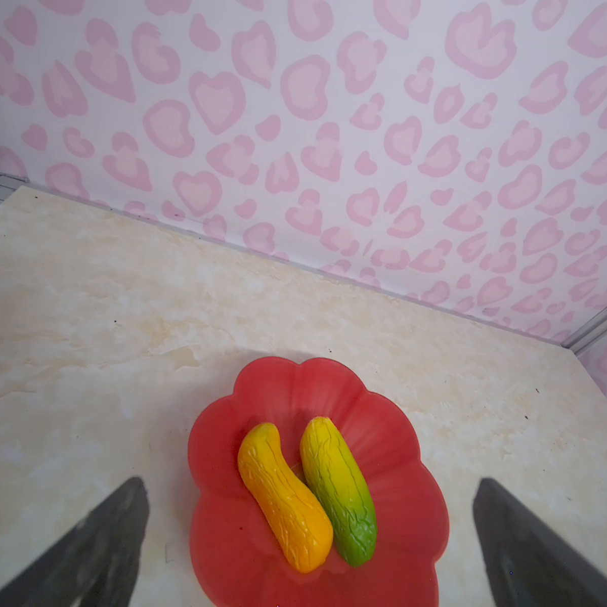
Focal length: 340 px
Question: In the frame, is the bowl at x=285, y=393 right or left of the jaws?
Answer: Left.

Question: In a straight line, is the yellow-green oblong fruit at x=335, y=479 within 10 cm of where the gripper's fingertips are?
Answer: No.

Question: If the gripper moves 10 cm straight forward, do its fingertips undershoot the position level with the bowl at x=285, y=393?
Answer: Yes.

